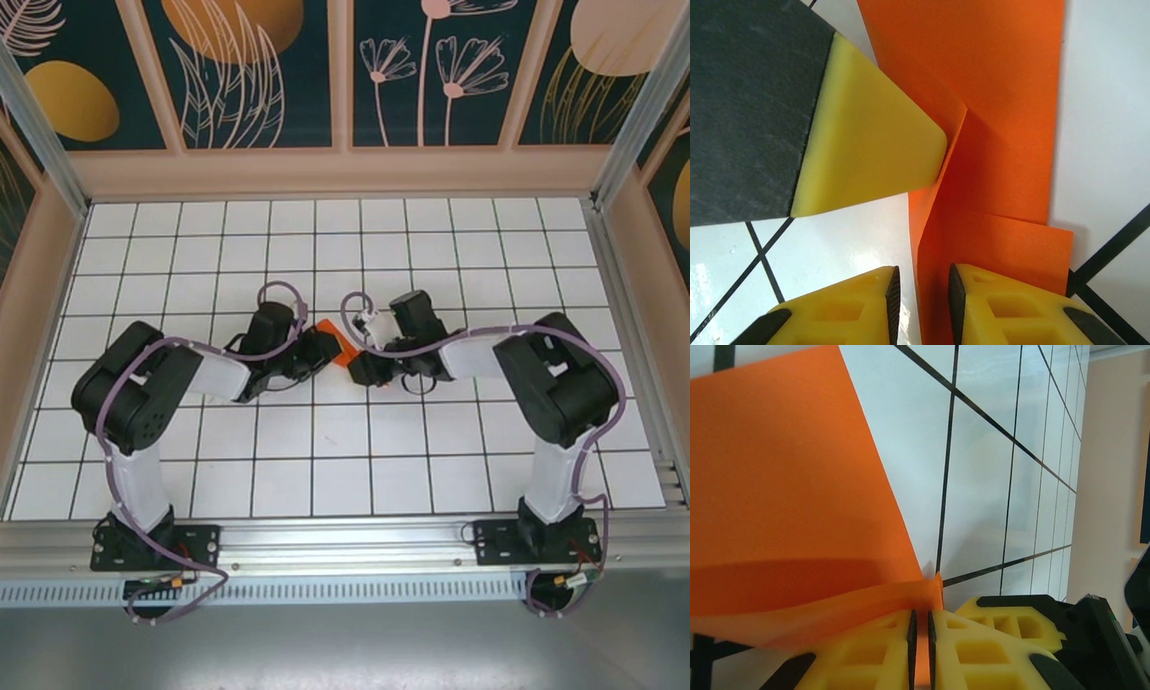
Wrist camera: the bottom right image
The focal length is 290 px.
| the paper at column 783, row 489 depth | 7 centimetres |
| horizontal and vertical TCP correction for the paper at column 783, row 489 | 4 centimetres to the left and 5 centimetres up |
